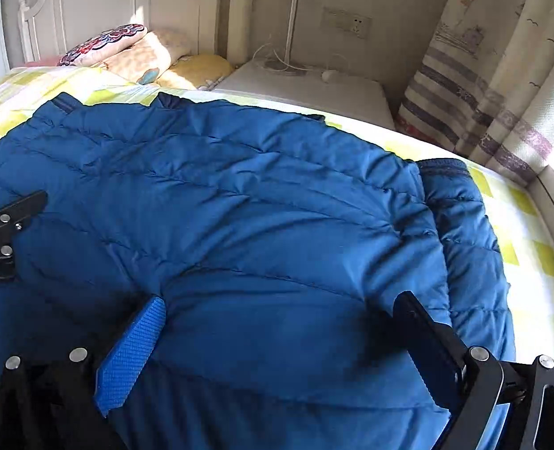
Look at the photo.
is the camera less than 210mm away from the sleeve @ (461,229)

yep

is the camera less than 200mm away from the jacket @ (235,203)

yep

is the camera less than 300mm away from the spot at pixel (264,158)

yep

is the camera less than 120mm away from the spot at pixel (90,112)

nope

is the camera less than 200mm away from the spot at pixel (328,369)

yep

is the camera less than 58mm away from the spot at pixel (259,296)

nope

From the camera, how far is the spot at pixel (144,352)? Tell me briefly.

It's roughly 90mm from the lens.

